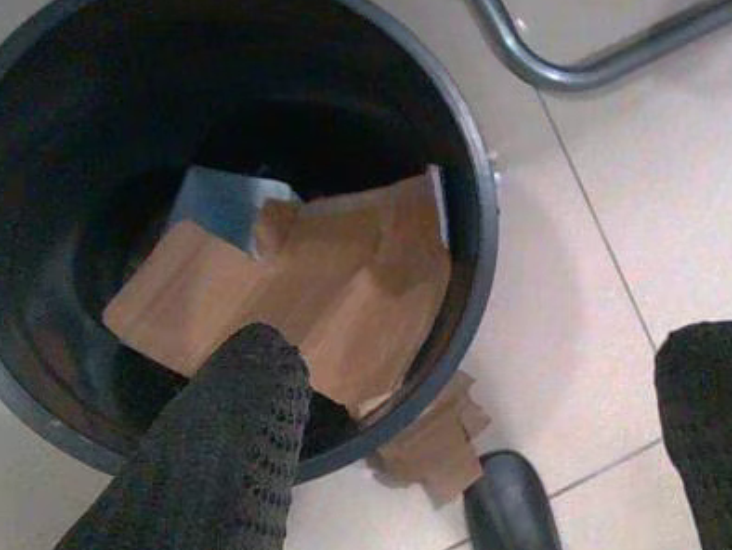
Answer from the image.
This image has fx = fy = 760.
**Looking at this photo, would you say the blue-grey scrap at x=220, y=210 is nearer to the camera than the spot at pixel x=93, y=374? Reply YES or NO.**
NO

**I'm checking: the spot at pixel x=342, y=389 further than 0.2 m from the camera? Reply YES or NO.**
YES

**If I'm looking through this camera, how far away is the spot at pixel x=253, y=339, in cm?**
10.0 cm

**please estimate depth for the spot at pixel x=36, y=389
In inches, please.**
14.0 in

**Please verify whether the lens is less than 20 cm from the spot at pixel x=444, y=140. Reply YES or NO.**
NO

